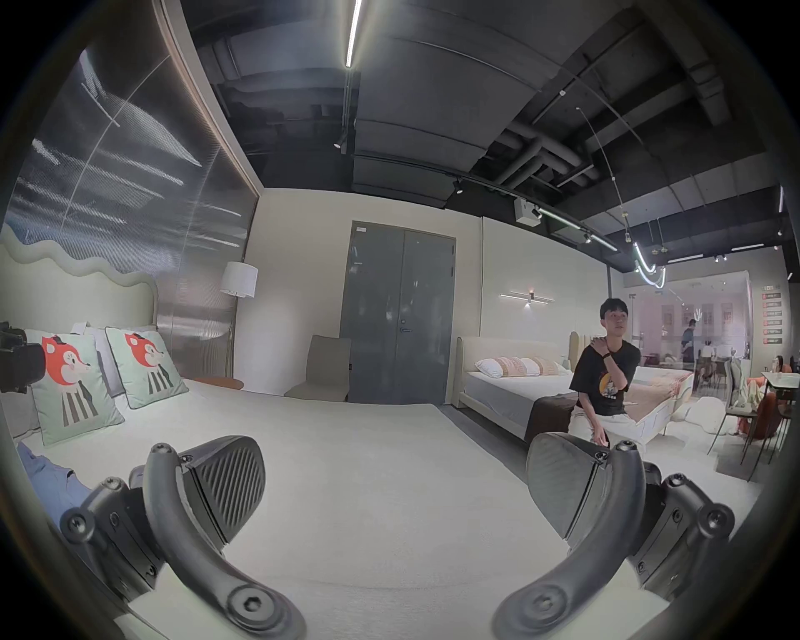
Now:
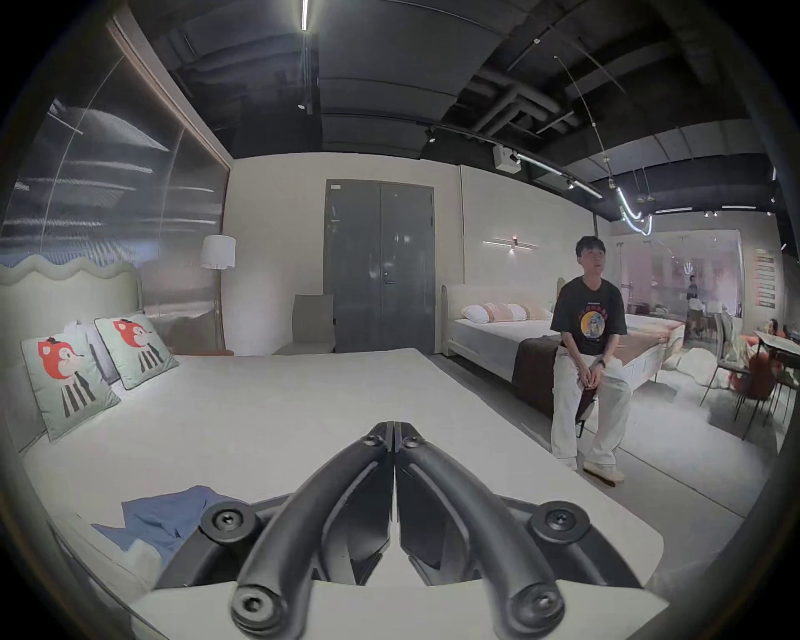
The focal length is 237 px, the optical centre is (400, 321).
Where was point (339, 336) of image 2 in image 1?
[353, 382]
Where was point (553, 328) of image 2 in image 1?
[571, 388]
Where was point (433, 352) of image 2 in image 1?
[444, 403]
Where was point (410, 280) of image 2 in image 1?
[427, 329]
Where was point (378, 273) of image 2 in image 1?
[394, 317]
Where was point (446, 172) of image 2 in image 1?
[469, 223]
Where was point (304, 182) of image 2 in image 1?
[331, 220]
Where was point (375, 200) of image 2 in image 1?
[399, 246]
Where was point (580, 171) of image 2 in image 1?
[597, 225]
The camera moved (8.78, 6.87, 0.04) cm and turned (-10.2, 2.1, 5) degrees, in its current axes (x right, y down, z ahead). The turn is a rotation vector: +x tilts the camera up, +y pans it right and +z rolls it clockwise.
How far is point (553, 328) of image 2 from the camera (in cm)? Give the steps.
Match in image 1: (571, 388)
Lens distortion: too large to triangulate
Estimated depth ~ 128.2 cm
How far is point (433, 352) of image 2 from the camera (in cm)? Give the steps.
Match in image 1: (444, 403)
Lens distortion: small
With the camera's turn undone = (444, 403) rotated by (10.2, -2.1, -5) degrees = (438, 354)
Parallax in x = 438 - 433 = 5 px, too small to triangulate
Estimated depth ~ 323.9 cm
